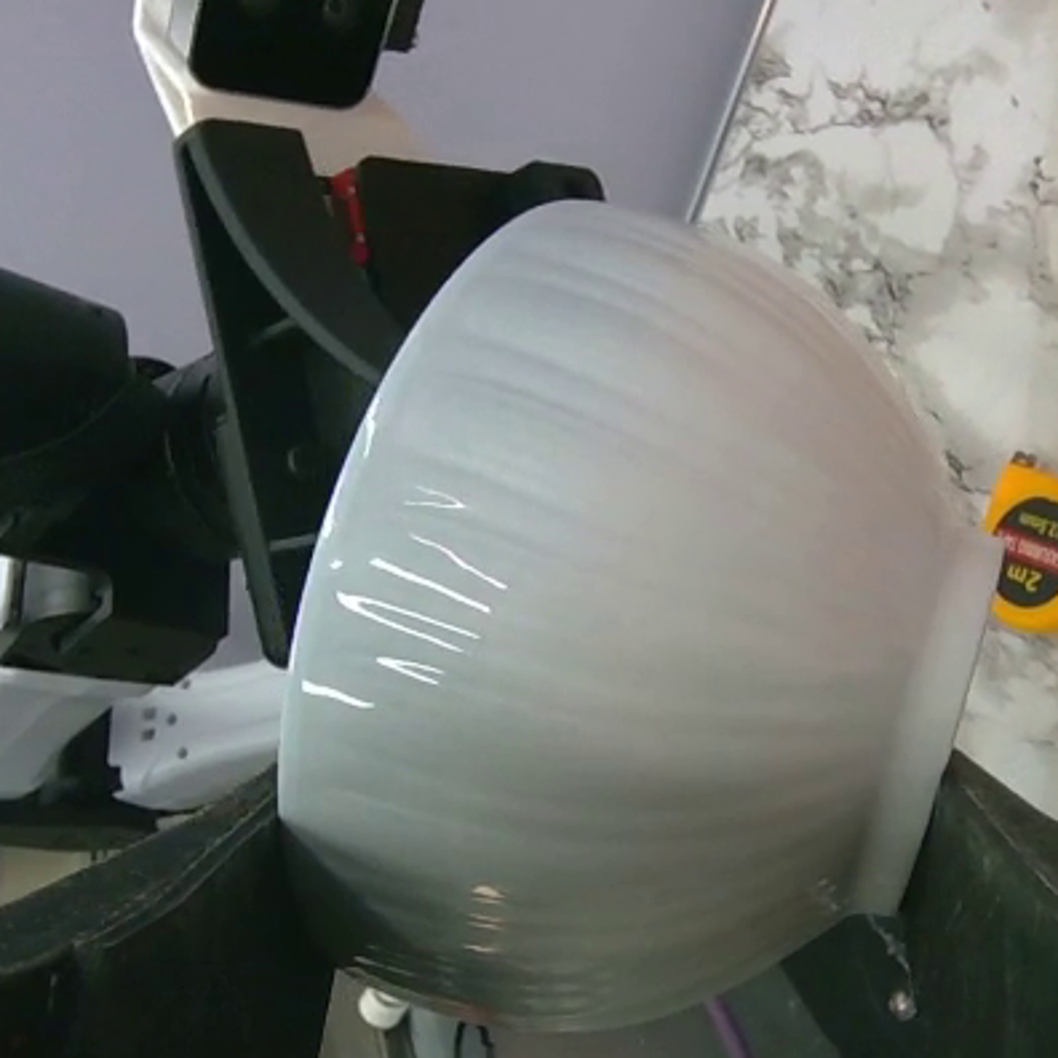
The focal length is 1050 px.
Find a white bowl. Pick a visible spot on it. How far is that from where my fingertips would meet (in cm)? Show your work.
Where the fingertips would meet: at (629, 756), depth ~ 14.9 cm
White bowl: at (586, 693), depth ~ 9.9 cm
Forward = object depth - fingertip depth = 9.9 - 14.9 = -5.0 cm
Right of the fingertips ~ -0.2 cm
Down from the fingertips ~ -1.3 cm
Total distance = sqrt(forward**2 + right**2 + down**2) = sqrt((-5.0)**2 + (-0.2)**2 + (-1.3)**2) = 5.2 cm
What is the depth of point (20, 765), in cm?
44.7
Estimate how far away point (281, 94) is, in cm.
21.4
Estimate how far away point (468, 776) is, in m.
0.100
